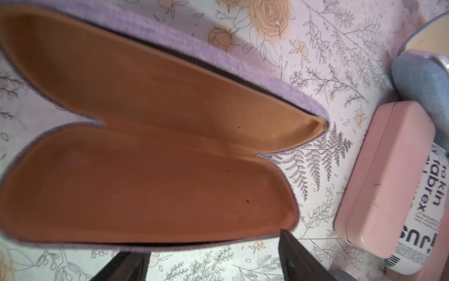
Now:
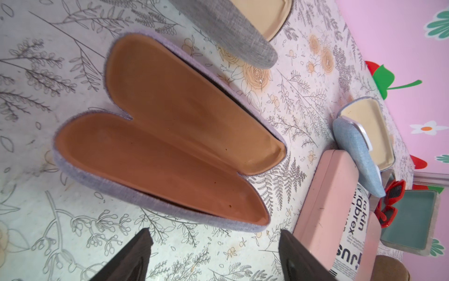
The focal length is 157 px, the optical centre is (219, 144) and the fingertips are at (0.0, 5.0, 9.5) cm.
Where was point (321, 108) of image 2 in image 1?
[373, 45]
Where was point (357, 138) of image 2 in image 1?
[437, 79]
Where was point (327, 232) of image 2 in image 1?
[385, 213]
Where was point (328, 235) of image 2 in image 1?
[387, 216]
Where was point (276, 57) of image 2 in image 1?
out of view
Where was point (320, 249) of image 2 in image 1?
[377, 234]
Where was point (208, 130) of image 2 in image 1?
[209, 110]
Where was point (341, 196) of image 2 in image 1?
[407, 164]
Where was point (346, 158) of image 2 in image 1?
[416, 112]
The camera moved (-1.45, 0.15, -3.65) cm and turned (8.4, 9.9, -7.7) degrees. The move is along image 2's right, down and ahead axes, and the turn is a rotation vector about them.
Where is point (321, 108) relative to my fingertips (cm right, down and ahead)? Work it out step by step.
In image 1: (373, 45)
Lens distortion: small
Without the rotation = (373, 45) rotated by (-8.4, -9.9, 7.7) degrees = (328, 100)
Shift in y = 100 - 108 = -8 px, too small to triangulate
Depth by eye ~ 26.5 cm
Right of the camera ~ 17.3 cm
Down from the camera ~ -5.8 cm
Offset = (right, down, depth) - fingertips = (17.3, -5.8, 26.5) - (0.0, 5.0, 9.5) = (17.3, -10.8, 17.0) cm
Between the fingers? no
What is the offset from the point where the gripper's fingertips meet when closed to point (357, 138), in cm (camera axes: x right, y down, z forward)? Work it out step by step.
In image 1: (437, 79)
Lens distortion: small
Without the rotation = (437, 79) rotated by (-8.4, -9.9, 7.7) degrees = (371, 135)
Shift in x = 371 - 357 = 14 px
Pixels from centre = 371 - 219 = 152 px
Depth = (focal length * move right - pixels from centre * move ahead) / shift = (157 * (-1.45) - 152 * (-3.65)) / 14 = (-227.65 - (-554.8)) / 14 = 327.15 / 14 = 23.4 cm
Right of the camera = (x - centre x) * depth / focal length = (357 - 219) * 23.4 / 157 = 20.6 cm
Down from the camera = (y - centre y) * depth / focal length = (138 - 144) * 23.4 / 157 = -0.9 cm
Offset = (right, down, depth) - fingertips = (20.6, -0.9, 23.4) - (0.0, 5.0, 9.5) = (20.6, -5.9, 13.9) cm
Between the fingers? no
